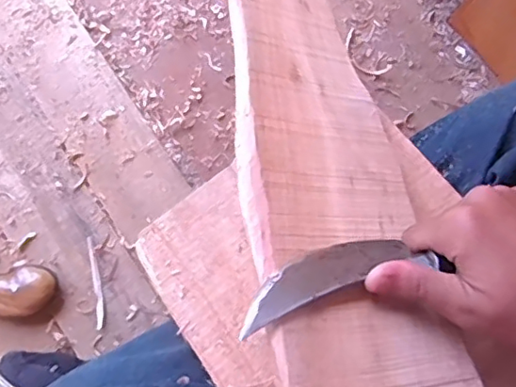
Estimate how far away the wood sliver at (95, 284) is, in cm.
55.9
